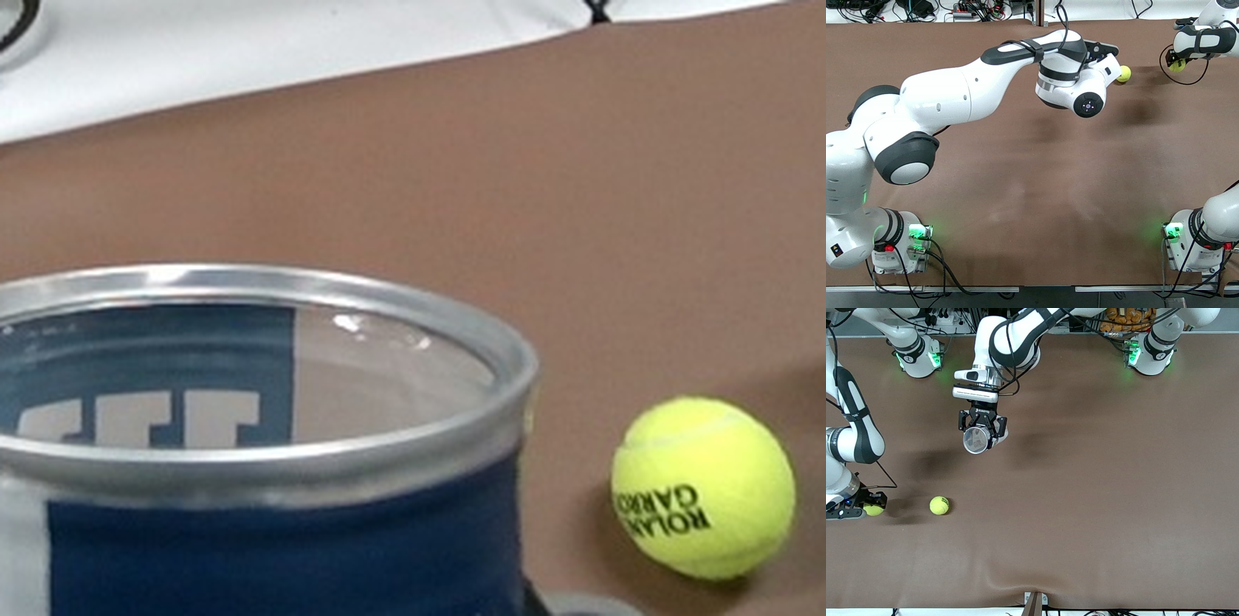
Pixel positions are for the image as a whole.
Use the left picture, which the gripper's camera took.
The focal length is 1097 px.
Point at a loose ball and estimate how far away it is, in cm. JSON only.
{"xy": [703, 485], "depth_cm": 40.7}
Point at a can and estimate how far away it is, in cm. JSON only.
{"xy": [190, 569], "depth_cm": 8.6}
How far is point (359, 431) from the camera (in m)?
0.147
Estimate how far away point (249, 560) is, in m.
0.086
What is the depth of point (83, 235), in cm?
60.4
